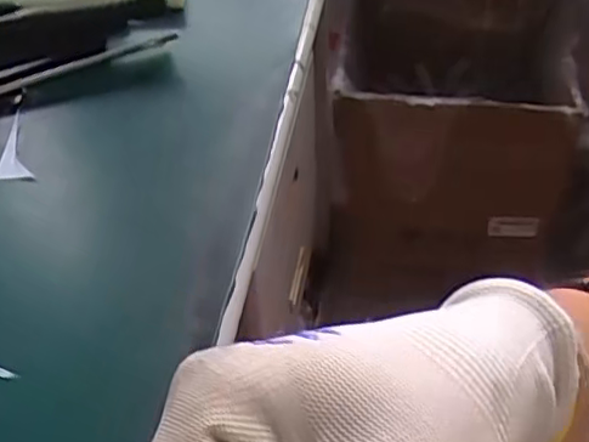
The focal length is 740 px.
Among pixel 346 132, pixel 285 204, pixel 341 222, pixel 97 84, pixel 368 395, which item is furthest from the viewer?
pixel 341 222

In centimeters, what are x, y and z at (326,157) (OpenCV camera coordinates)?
(4.7, -9.6, 110.6)

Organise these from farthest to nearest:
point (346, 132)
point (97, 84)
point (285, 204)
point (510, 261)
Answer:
point (510, 261), point (346, 132), point (285, 204), point (97, 84)

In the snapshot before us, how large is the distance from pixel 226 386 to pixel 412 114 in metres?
0.962

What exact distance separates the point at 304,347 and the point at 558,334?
77 millimetres

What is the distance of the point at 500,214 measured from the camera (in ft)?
4.169

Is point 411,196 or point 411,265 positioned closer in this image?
point 411,196

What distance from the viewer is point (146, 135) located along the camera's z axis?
1.868ft

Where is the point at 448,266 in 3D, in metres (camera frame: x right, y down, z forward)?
(0.280, 0.083, 1.343)

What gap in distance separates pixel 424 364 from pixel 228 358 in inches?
1.77

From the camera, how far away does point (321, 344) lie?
0.172 meters

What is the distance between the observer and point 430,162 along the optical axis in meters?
1.151

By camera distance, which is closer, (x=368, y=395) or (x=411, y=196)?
(x=368, y=395)

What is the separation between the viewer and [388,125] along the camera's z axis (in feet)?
3.569

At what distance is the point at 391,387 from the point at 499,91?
133.6 cm

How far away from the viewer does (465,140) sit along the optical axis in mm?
1136

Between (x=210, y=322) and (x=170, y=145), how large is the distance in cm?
18.8

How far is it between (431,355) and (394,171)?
39.06 inches

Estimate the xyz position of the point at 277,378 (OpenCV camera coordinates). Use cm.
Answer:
(-0.4, 3.4, 16.2)

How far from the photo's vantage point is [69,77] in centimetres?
59.4

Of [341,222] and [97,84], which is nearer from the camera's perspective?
[97,84]

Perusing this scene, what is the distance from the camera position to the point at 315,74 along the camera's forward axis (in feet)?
3.251

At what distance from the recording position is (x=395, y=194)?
3.898 ft
